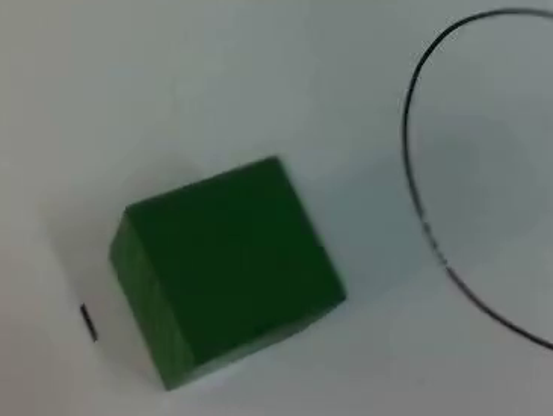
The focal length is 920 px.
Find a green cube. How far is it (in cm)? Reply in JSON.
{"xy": [222, 263], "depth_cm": 25.8}
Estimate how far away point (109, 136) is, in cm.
31.7
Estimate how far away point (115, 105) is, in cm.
32.2
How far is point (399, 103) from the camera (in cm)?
36.0
